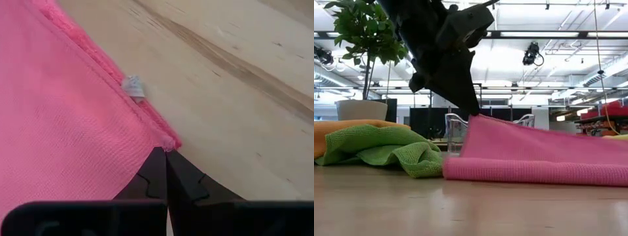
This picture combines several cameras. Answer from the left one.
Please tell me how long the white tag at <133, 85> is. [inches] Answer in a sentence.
It measures roughly 0.8 in.
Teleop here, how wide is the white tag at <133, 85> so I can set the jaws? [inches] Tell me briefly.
0.5 in
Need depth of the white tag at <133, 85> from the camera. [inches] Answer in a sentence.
That's 5.9 in.
